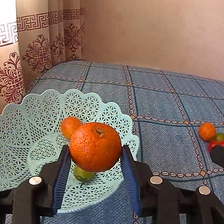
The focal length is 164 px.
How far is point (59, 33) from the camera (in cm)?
61.7
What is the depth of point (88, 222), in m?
0.16
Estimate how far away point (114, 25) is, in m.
1.01
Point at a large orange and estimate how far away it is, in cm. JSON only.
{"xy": [95, 146], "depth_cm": 10.4}
